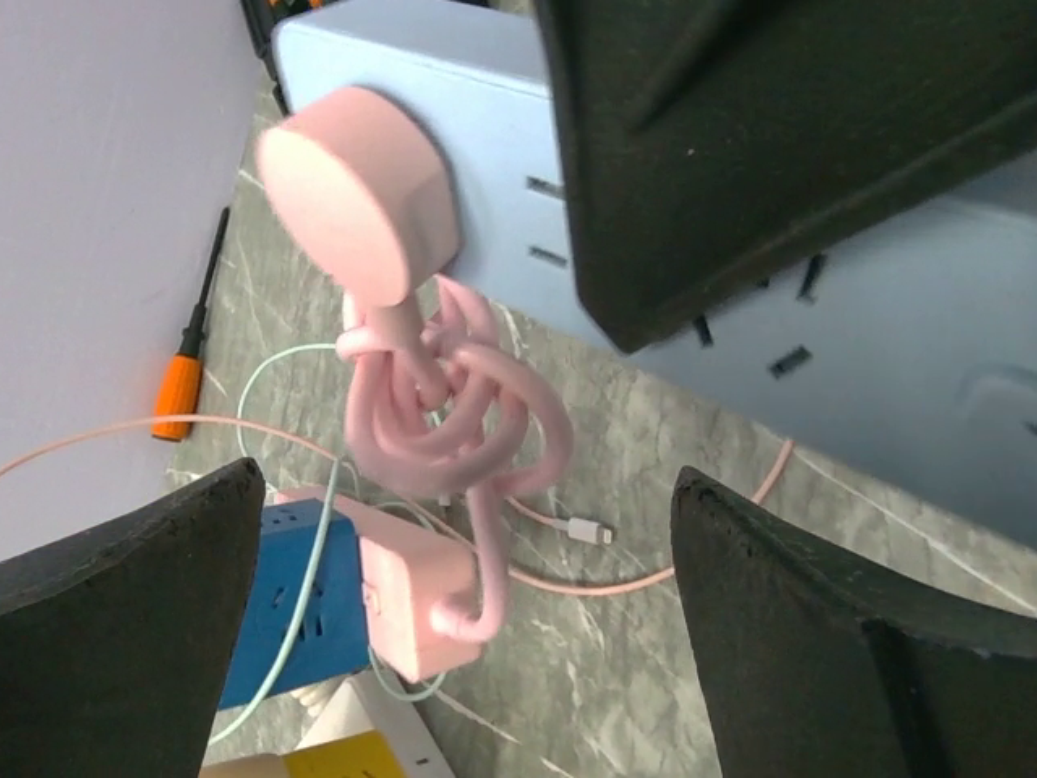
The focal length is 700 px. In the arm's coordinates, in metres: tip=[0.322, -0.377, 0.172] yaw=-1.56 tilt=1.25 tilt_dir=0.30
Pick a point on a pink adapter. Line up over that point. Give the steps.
Pink adapter: pixel (352, 166)
Spot straight below the gripper: (467, 475)
Offset right in the image ≈ 0.022 m, ignoring height (the point only appears left of the landing spot because of the viewpoint)
Offset up in the image ≈ 0.040 m
Image right, in the arm's axes = (cos(yaw), sin(yaw)) = (cos(-1.56), sin(-1.56)) = (0.011, -1.000)
Image up, in the arm's axes = (-sin(yaw), cos(yaw)) = (1.000, 0.011)
Move = offset right · image right + offset up · image up = 0.022 · (0.011, -1.000) + 0.040 · (1.000, 0.011) = (0.040, -0.022) m
Target = tip + move = (0.322, -0.377) + (0.040, -0.022) = (0.362, -0.399) m
Distance to move = √(0.040² + (-0.022)²) = 0.046 m
Already lined up (within 0.02 m)? 0.046 ≥ 0.02, so no
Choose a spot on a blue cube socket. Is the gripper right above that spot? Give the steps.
Blue cube socket: pixel (332, 636)
Spot straight below the gripper: (467, 475)
Offset right in the image ≈ -0.112 m
Offset up in the image ≈ -0.043 m
Image right, in the arm's axes = (cos(yaw), sin(yaw)) = (cos(-1.56), sin(-1.56)) = (0.011, -1.000)
Image up, in the arm's axes = (-sin(yaw), cos(yaw)) = (1.000, 0.011)
Move = offset right · image right + offset up · image up = -0.112 · (0.011, -1.000) + (-0.043) · (1.000, 0.011) = (-0.044, 0.112) m
Target = tip + move = (0.322, -0.377) + (-0.044, 0.112) = (0.278, -0.265) m
Distance to move = √((-0.044)² + 0.112²) = 0.120 m
Lined up (within 0.02 m)? 0.120 ≥ 0.02, so no
